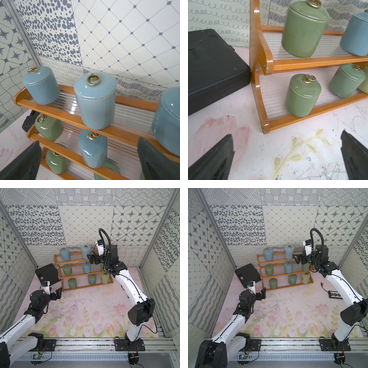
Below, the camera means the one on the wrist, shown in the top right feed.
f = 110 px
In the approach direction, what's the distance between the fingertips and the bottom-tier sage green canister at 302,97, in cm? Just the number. 13.2
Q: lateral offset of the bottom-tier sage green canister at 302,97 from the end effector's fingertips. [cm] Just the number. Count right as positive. 3.1
